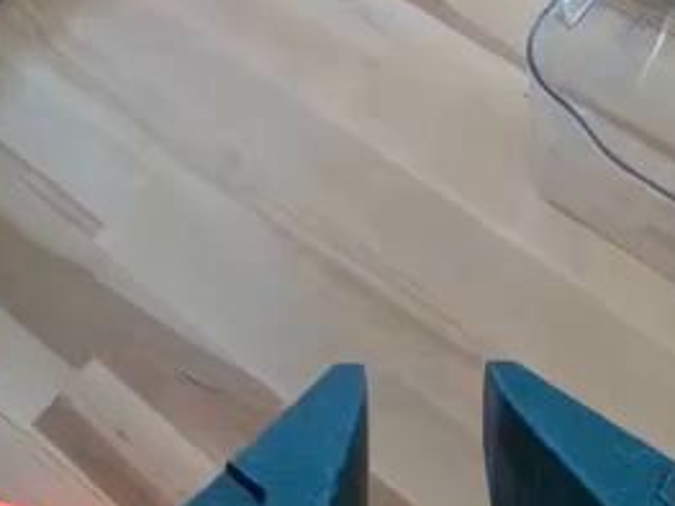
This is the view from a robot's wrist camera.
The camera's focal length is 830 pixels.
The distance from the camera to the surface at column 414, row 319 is 41.7cm.
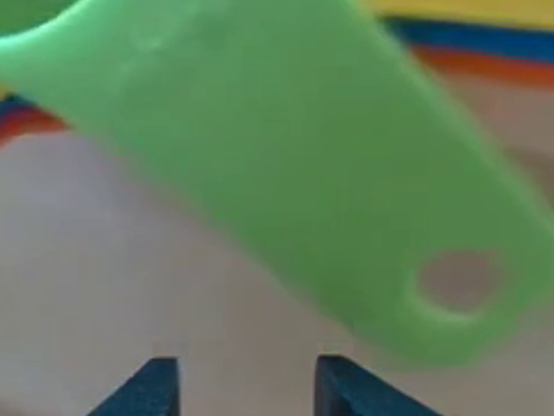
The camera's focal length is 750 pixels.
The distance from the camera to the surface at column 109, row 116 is 10.3cm.
